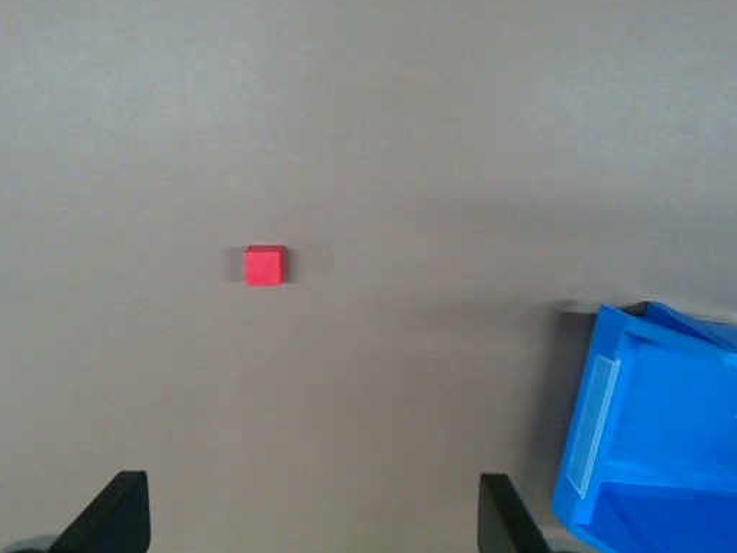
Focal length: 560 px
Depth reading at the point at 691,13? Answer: 54.1 centimetres
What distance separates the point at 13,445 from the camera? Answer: 60.9 centimetres
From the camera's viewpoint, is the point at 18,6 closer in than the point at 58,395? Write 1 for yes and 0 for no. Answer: 1
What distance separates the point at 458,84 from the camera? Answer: 54.6 centimetres
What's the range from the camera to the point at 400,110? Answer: 54.9 centimetres
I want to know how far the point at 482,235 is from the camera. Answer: 57.8 centimetres
